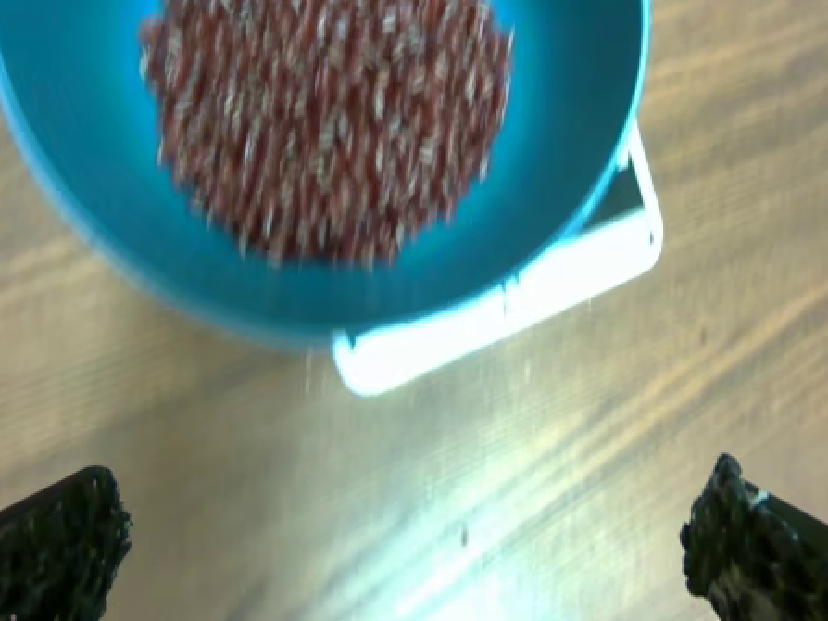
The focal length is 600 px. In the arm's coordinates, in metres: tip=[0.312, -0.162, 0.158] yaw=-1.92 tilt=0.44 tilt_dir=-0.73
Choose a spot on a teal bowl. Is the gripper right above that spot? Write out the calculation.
Teal bowl: pixel (65, 2)
Where the gripper would land: (350, 353)
Offset right in the image ≈ -0.083 m
Offset up in the image ≈ 0.109 m
Image right, in the arm's axes = (cos(yaw), sin(yaw)) = (cos(-1.92), sin(-1.92)) = (-0.342, -0.940)
Image up, in the arm's axes = (-sin(yaw), cos(yaw)) = (0.940, -0.342)
Move = offset right × image right + offset up × image up = -0.083 × (-0.342, -0.940) + 0.109 × (0.940, -0.342) = (0.131, 0.041) m
Goal = tip + move = (0.312, -0.162) + (0.131, 0.041) = (0.443, -0.121) m
Distance to move = √(0.131² + 0.041²) = 0.137 m
Lined up (within 0.02 m)? 0.137 ≥ 0.02, so no
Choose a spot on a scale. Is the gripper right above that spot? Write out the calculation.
Scale: pixel (608, 253)
Where the gripper would land: (350, 353)
Offset right in the image ≈ 0.111 m
Offset up in the image ≈ 0.043 m
Image right, in the arm's axes = (cos(yaw), sin(yaw)) = (cos(-1.92), sin(-1.92)) = (-0.342, -0.940)
Image up, in the arm's axes = (-sin(yaw), cos(yaw)) = (0.940, -0.342)
Move = offset right × image right + offset up × image up = 0.111 × (-0.342, -0.940) + 0.043 × (0.940, -0.342) = (0.002, -0.119) m
Goal = tip + move = (0.312, -0.162) + (0.002, -0.119) = (0.314, -0.281) m
Distance to move = √(0.002² + (-0.119)²) = 0.119 m
Lined up (within 0.02 m)? 0.119 ≥ 0.02, so no
